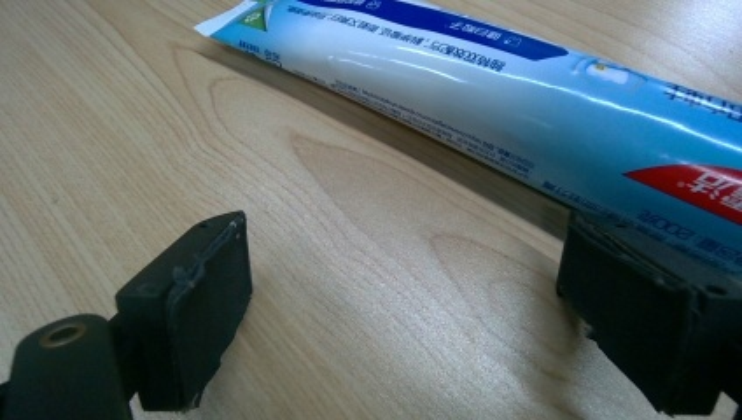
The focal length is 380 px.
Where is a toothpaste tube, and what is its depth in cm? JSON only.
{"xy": [622, 142], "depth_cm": 8.9}
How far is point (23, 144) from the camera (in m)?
0.129
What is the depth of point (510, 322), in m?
0.098
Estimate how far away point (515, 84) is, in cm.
9.8
